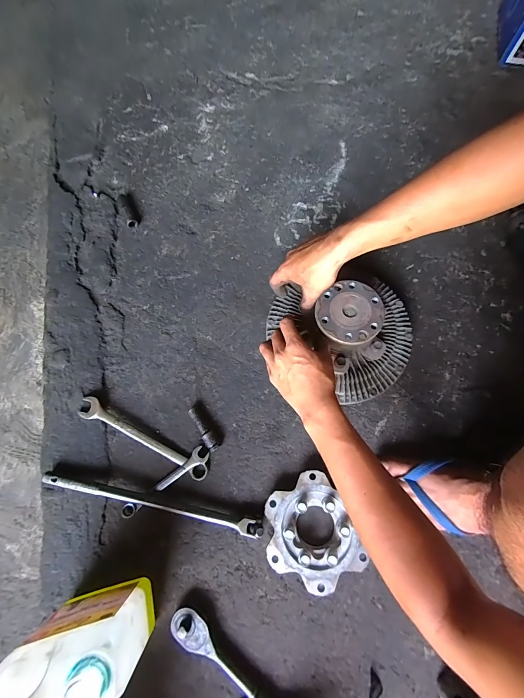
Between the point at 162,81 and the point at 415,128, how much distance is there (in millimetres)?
614

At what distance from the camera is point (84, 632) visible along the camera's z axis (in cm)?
33.3

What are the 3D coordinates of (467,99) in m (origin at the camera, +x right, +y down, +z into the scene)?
(0.489, -0.592, 0.688)

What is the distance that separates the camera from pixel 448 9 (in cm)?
74.9

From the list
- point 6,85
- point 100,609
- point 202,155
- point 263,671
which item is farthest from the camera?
point 6,85

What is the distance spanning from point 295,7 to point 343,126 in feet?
1.371

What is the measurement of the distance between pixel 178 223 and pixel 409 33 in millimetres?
770

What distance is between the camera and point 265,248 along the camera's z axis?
0.602m

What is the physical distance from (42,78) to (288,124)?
2.083 ft

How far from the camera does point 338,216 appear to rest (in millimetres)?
615

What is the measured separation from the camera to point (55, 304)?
0.570m

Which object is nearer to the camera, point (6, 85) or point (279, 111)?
point (279, 111)

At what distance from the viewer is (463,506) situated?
410 mm

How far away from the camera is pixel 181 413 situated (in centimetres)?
52.3

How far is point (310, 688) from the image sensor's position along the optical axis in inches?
16.11

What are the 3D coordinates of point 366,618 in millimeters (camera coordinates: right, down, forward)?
(153, 394, 429)

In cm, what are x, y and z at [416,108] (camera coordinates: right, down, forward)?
(36.2, -56.2, 67.7)

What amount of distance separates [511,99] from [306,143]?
0.485m

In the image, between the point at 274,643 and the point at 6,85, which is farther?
the point at 6,85

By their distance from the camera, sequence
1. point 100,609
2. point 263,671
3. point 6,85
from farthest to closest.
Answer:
point 6,85, point 263,671, point 100,609

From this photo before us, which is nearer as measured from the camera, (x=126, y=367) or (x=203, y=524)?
(x=203, y=524)

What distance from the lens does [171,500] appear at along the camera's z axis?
0.469m

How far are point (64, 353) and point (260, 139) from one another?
2.029ft
